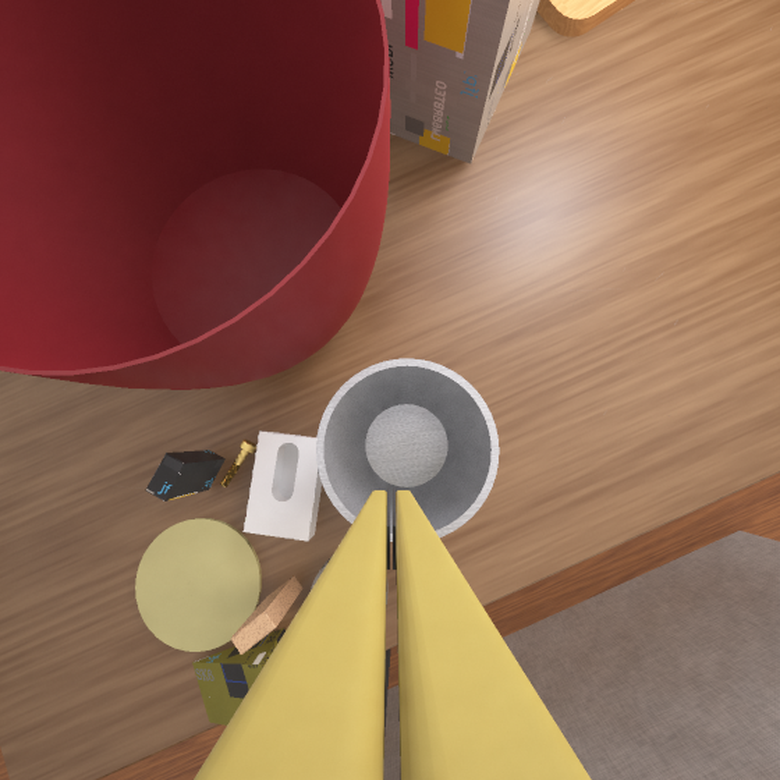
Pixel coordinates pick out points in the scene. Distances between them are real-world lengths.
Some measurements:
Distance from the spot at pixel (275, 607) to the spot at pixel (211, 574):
7.6 cm
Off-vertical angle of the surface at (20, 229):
9 degrees
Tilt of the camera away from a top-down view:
7 degrees
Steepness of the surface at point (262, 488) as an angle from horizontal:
0 degrees
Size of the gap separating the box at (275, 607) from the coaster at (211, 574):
0.5 cm
